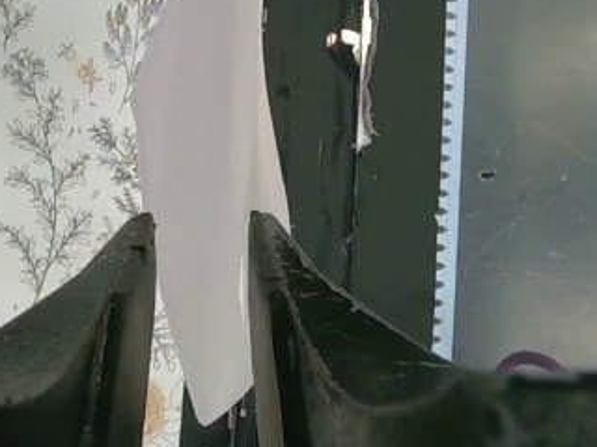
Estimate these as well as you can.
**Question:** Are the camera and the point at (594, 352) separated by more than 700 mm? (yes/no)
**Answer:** No

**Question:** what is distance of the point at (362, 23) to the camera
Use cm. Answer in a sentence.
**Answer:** Measured from the camera, the point at (362, 23) is 43.4 cm away.

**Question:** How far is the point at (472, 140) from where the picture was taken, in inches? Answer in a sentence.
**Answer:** The estimated depth of the point at (472, 140) from the camera is 18.0 in.

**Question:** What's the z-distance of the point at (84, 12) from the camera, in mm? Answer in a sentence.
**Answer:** The point at (84, 12) sits 394 mm from the camera.

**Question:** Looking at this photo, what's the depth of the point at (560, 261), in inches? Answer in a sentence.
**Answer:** The z-distance from the camera to the point at (560, 261) is 18.9 in.

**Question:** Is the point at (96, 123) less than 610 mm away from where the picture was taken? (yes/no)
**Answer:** Yes

